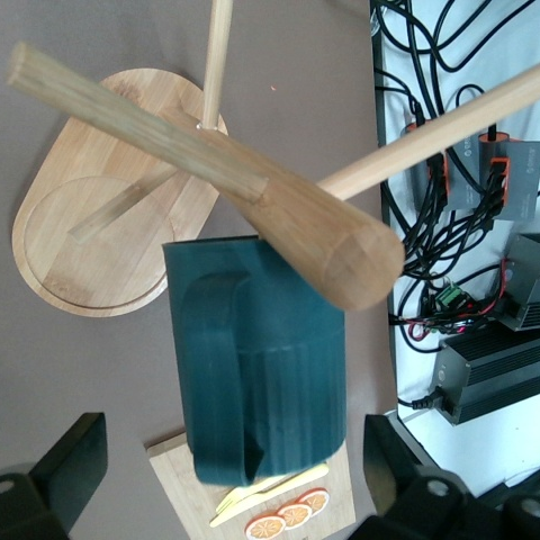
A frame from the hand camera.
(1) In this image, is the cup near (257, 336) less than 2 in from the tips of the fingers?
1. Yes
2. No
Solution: 1. Yes
